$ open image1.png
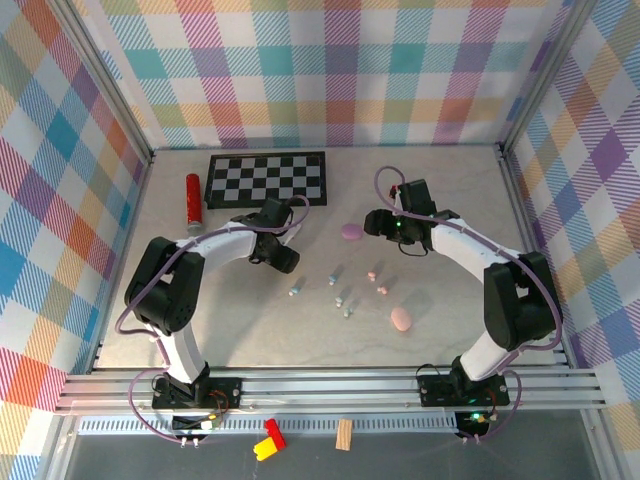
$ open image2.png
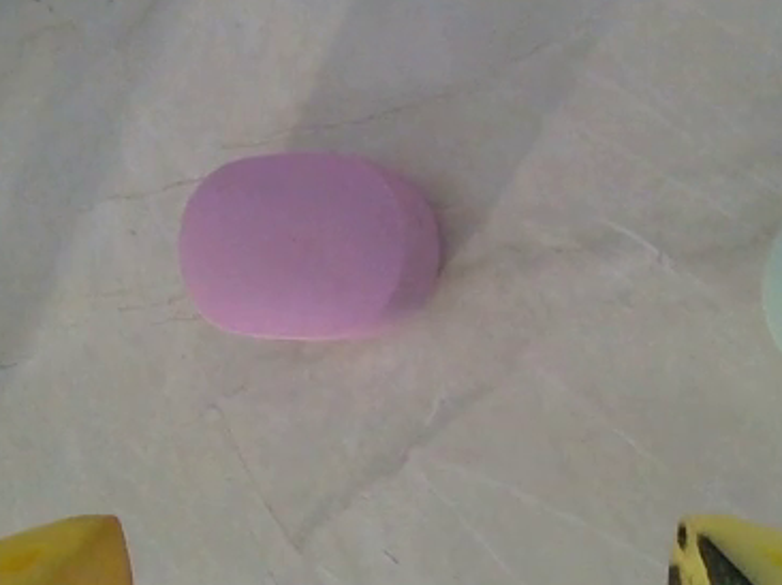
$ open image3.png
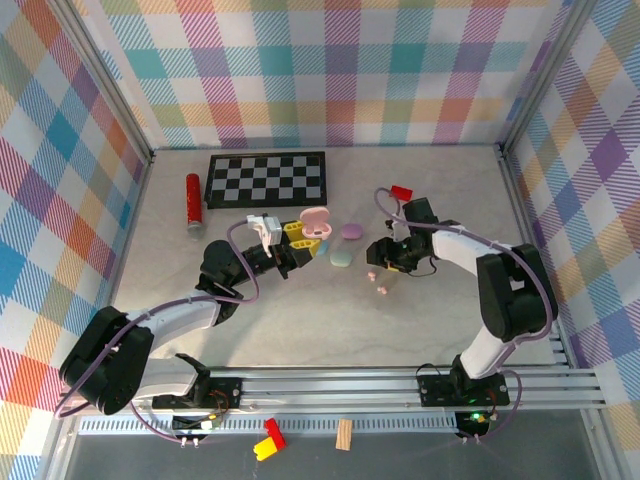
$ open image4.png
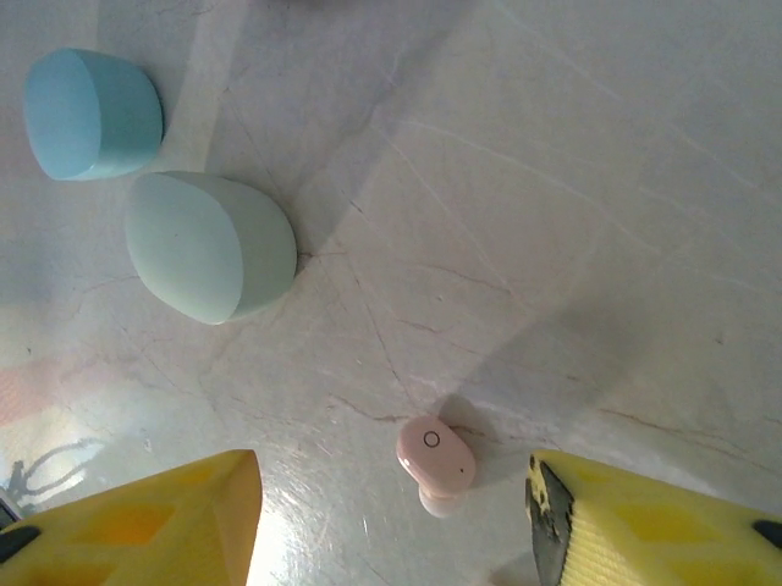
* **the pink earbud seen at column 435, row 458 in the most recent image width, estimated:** 1.5 cm
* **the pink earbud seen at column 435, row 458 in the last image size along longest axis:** 2.2 cm
